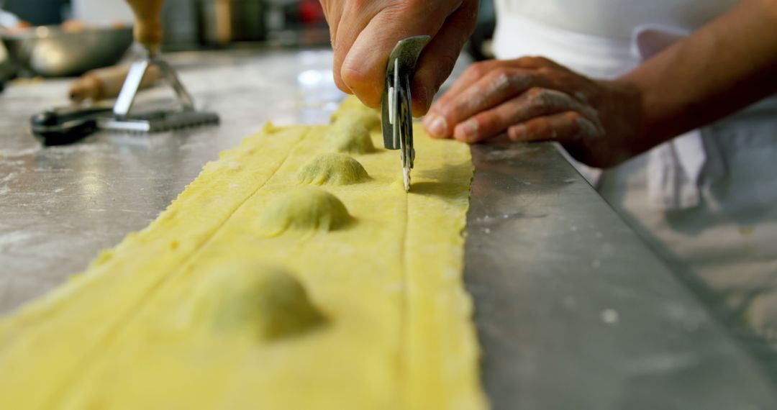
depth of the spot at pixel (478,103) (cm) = 79.5
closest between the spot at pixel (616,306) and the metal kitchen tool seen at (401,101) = spot at pixel (616,306)
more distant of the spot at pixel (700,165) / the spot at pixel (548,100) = spot at pixel (700,165)
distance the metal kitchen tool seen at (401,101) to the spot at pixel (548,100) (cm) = 19.3
